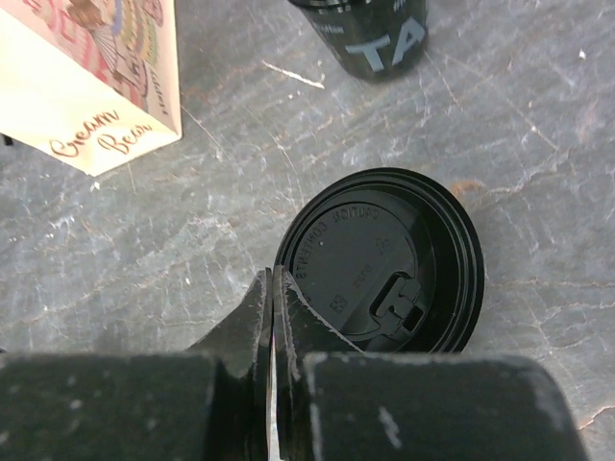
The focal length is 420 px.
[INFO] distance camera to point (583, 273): 23.2 centimeters.
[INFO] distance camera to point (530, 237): 24.6 centimeters.
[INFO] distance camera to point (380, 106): 30.4 centimeters.
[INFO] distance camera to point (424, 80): 29.7 centimeters.
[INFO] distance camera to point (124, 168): 39.0 centimeters.
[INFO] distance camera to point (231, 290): 31.0 centimeters.
